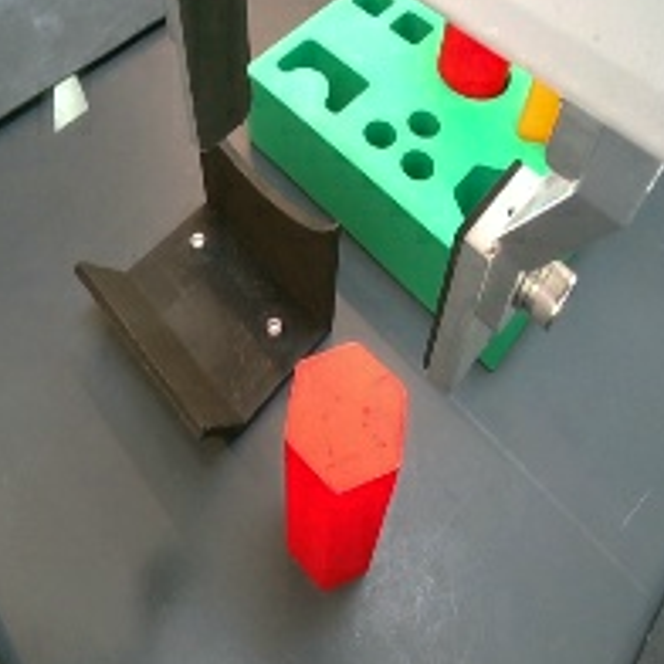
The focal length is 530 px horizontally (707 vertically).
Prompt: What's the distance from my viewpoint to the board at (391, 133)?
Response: 36.3 cm.

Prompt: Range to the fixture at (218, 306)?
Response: 33.9 cm.

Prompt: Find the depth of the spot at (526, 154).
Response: 35.4 cm.

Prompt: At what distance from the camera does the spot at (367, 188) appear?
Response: 34.2 cm.

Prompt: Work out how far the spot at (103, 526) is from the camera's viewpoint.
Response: 28.0 cm.

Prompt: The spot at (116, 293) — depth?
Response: 31.4 cm.

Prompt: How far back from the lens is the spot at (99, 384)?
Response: 31.6 cm.

